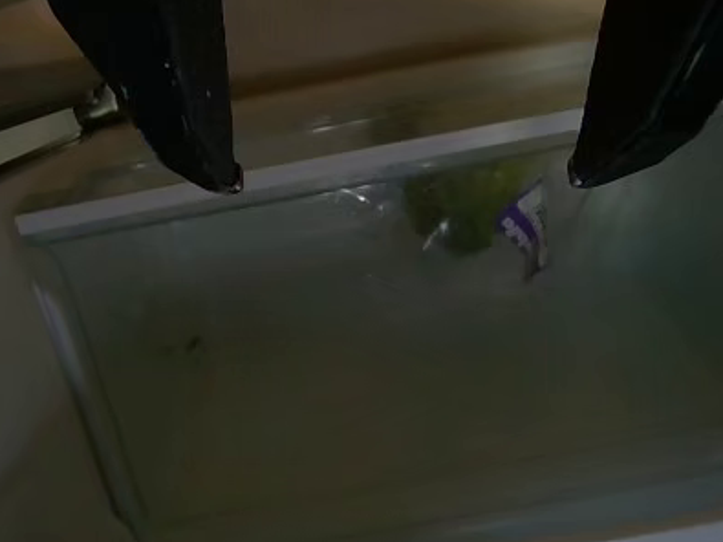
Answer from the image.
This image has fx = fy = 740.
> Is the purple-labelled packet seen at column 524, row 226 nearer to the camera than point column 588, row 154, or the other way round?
Point column 588, row 154 is nearer.
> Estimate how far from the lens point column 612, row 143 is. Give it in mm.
I'd estimate 97 mm.
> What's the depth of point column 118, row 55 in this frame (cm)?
It's about 7.5 cm away.
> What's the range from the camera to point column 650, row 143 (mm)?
90 mm or so.
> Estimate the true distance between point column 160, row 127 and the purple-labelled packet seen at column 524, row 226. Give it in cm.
Roughly 46.3 cm in a straight line.
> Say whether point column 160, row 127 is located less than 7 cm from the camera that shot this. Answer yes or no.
No.
